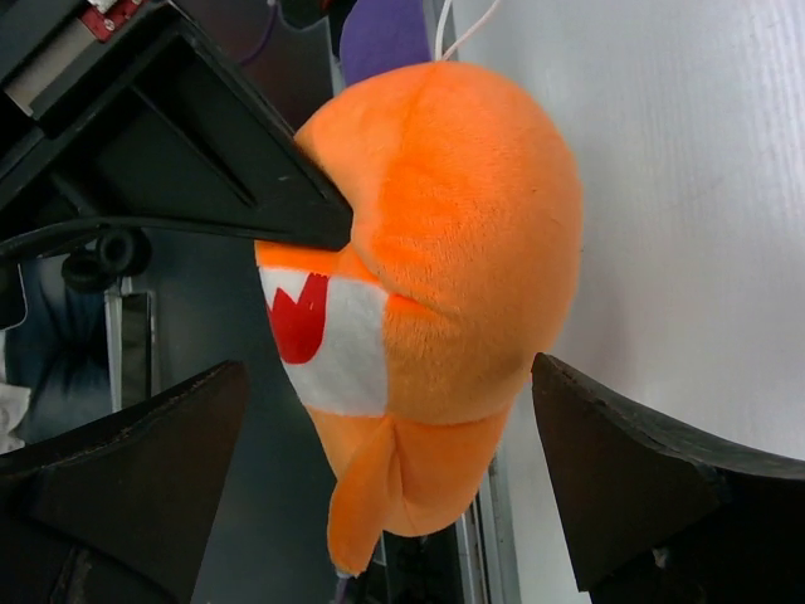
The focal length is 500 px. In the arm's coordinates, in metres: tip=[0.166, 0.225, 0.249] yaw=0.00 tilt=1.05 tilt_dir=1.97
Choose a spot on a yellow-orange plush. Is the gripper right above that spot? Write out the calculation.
Yellow-orange plush: at (409, 332)
Spot straight below the gripper: (387, 369)
Offset right in the picture ≈ 0.012 m
Offset up in the picture ≈ 0.011 m
Picture right, in the arm's axes = (cos(yaw), sin(yaw)) = (cos(0.00), sin(0.00)) = (1.000, 0.000)
Picture up, in the arm's axes = (-sin(yaw), cos(yaw)) = (0.000, 1.000)
Move = offset right * picture right + offset up * picture up = 0.012 * (1.000, 0.000) + 0.011 * (0.000, 1.000) = (0.012, 0.011) m
Target = tip + move = (0.166, 0.225) + (0.012, 0.011) = (0.178, 0.236) m
Distance to move = sqrt(0.012^2 + 0.011^2) = 0.016 m
Lined up (within 0.02 m)? 0.016 < 0.02, so yes
